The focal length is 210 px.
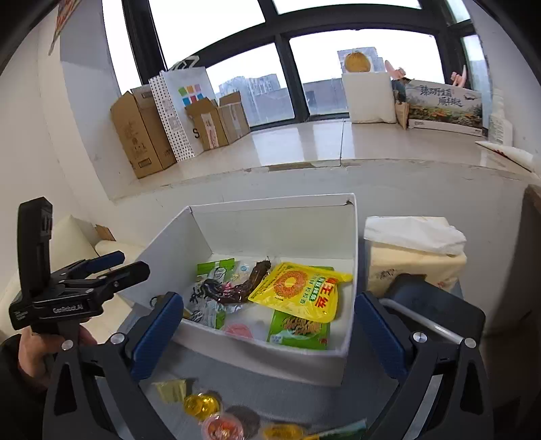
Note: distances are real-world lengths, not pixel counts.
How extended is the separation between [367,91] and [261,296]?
66.2cm

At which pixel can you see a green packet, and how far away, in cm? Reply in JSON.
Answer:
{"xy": [299, 328], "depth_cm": 23.7}

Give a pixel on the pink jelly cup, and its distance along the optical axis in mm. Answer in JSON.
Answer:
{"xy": [238, 330], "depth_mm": 263}

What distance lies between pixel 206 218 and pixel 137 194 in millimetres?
422

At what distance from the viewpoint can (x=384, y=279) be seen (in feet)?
0.71

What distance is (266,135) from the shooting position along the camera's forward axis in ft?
2.27

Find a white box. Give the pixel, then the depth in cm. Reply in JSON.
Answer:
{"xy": [271, 358], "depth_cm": 14.2}

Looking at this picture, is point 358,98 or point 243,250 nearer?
point 243,250

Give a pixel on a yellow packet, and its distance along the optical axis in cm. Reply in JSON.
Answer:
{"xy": [301, 291], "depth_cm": 25.8}

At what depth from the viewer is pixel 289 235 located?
0.32 meters

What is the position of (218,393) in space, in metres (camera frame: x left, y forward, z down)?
(0.060, 0.197, 0.197)

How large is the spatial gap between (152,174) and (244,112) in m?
0.49

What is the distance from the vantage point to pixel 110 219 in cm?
82.8

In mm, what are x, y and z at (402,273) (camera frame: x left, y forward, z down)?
(-155, 197, 45)

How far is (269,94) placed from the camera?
785mm

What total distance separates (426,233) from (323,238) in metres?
0.15

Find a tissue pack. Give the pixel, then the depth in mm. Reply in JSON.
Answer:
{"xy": [413, 253], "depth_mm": 192}

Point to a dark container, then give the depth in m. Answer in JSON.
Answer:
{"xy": [436, 311], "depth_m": 0.141}

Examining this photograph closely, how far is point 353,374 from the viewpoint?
0.18 metres

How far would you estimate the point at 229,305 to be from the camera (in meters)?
0.29

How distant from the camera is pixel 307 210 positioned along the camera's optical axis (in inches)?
11.21

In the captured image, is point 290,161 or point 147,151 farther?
point 147,151
